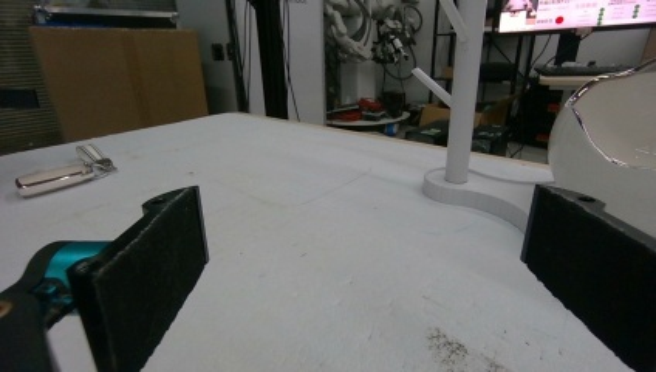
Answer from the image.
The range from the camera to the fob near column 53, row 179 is 37.0 cm.
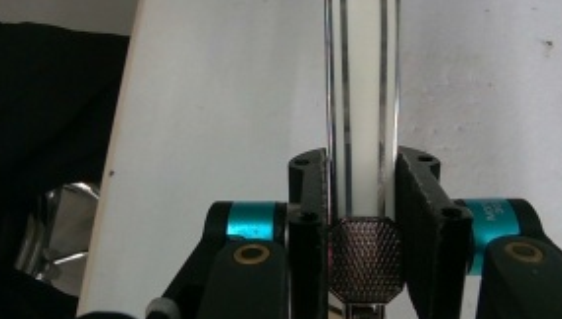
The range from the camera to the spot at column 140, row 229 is 23.1 cm.
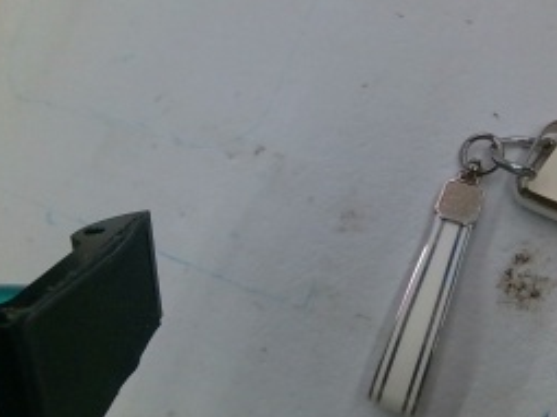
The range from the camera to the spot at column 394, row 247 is 19.3 cm.
